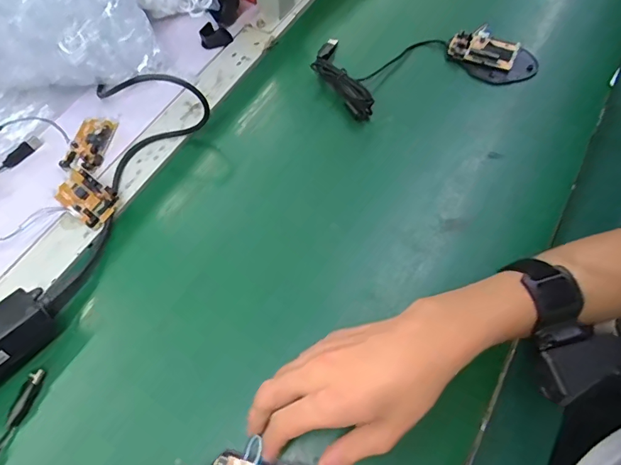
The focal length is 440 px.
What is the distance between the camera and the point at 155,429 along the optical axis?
1.370 ft

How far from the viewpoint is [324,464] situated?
0.318 meters

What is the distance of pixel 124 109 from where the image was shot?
1.779 ft

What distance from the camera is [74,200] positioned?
472 mm

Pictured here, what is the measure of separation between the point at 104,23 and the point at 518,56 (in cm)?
47.9

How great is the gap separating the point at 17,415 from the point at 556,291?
44.6 cm

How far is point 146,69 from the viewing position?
53.8 centimetres

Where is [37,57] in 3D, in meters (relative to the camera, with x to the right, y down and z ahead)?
(-0.301, -0.193, 0.484)

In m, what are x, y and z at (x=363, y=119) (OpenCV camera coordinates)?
(0.061, -0.129, 0.504)

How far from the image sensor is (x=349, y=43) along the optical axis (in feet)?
3.766

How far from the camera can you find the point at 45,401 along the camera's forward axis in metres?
0.389

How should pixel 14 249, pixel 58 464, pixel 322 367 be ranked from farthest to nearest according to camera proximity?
1. pixel 14 249
2. pixel 58 464
3. pixel 322 367

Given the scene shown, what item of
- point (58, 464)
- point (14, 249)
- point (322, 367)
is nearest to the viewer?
point (322, 367)

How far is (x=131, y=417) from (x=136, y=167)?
10.32 inches

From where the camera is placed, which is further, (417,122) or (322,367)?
(417,122)

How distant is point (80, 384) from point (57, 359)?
0.032 metres

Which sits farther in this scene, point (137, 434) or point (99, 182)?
point (99, 182)

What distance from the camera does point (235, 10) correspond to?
1.982ft

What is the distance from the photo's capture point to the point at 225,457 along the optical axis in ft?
1.132

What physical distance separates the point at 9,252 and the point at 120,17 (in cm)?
28.1

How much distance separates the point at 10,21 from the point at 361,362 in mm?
479

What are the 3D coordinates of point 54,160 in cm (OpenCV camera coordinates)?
(-29.1, -8.2, 50.1)

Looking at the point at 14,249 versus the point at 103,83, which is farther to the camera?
the point at 103,83
